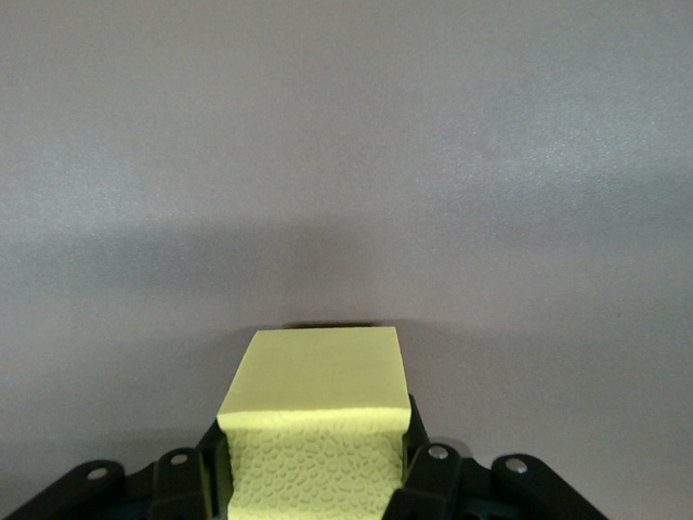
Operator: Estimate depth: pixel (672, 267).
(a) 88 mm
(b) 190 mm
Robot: (b) 190 mm
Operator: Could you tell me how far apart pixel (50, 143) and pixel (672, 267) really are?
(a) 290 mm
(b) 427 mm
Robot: (a) 290 mm
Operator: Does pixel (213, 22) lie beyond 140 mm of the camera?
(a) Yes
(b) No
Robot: (a) Yes
